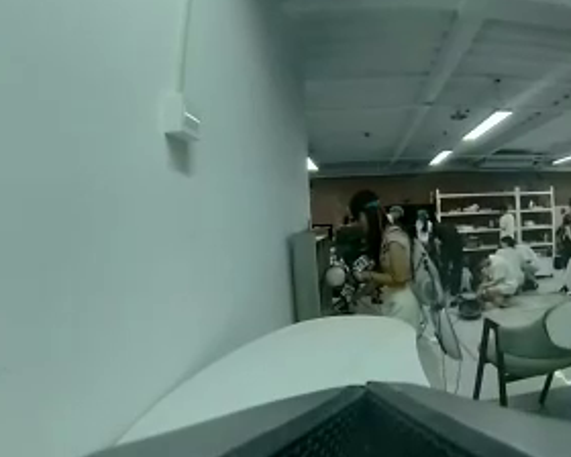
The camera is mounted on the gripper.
Q: Which one is more distant from the lens: point (x=478, y=96) or point (x=555, y=409)?
A: Point (x=478, y=96)
Q: Depth reading at point (x=282, y=133)?
A: Around 5.7 feet
Q: Is point (x=465, y=384) more distant from the camera than 2.4 feet? Yes or no?
A: Yes
Q: I'd like the distance from the camera to point (x=343, y=151).
A: Around 14.6 feet
Q: Point (x=459, y=200) — depth?
A: Around 13.5 feet
Q: Point (x=490, y=231) is how far from the camera?
A: Around 12.9 feet
